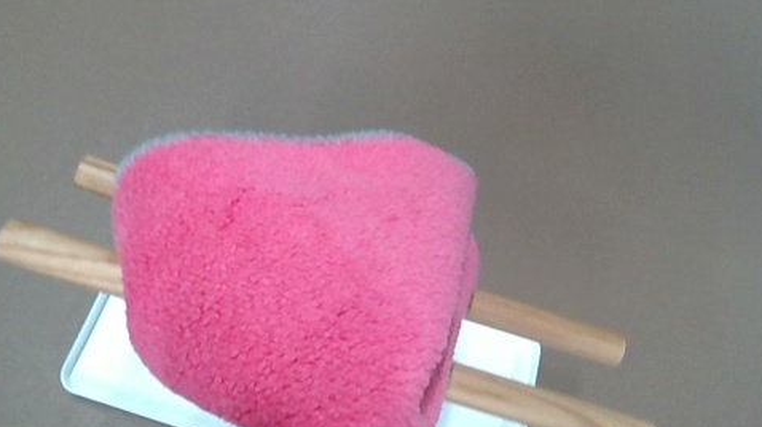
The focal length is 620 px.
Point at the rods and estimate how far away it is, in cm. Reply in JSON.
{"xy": [557, 405], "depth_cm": 21.6}
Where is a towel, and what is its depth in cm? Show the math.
Position in the image: (294, 303)
Endpoints: (127, 309), (466, 312)
Apparent size = √((466 − 127)² + (312 − 309)²) = 339 px
True size ≈ 8.7 cm
Depth = focal length × true size / apparent size = 620 × 8.7 / 339 = 15.9 cm
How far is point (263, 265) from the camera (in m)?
0.151
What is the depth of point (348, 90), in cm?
40.3
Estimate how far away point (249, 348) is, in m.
0.141
